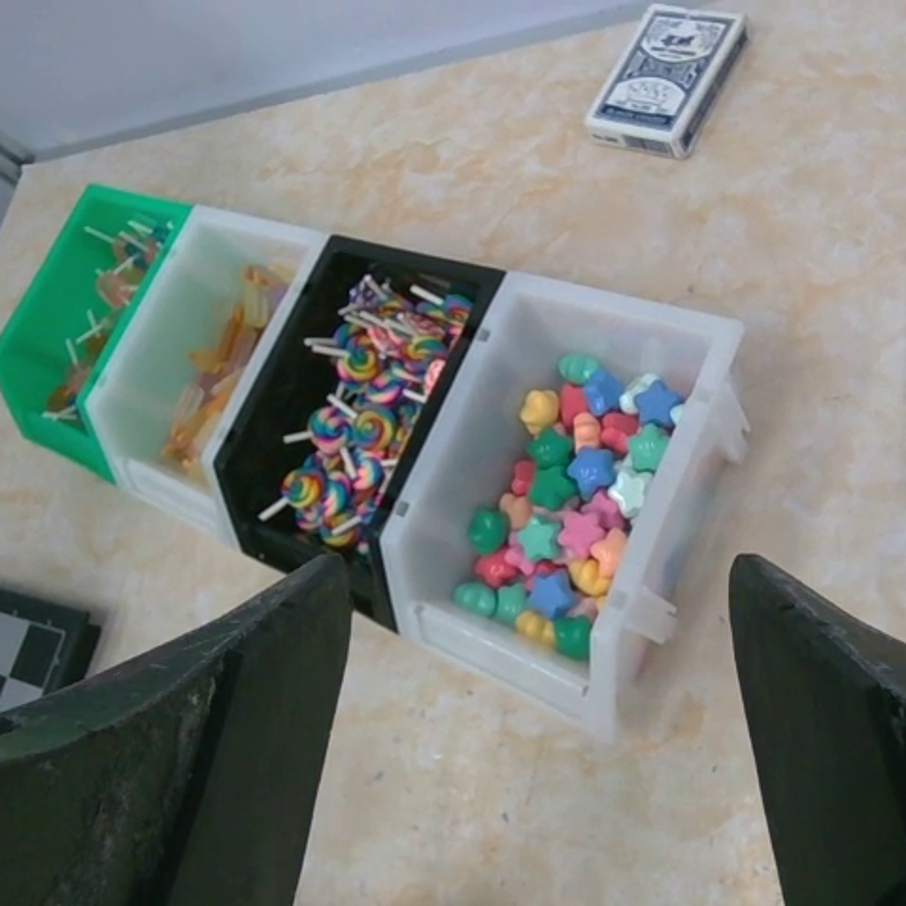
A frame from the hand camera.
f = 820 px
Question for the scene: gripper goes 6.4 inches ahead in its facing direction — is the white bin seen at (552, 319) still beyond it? Yes
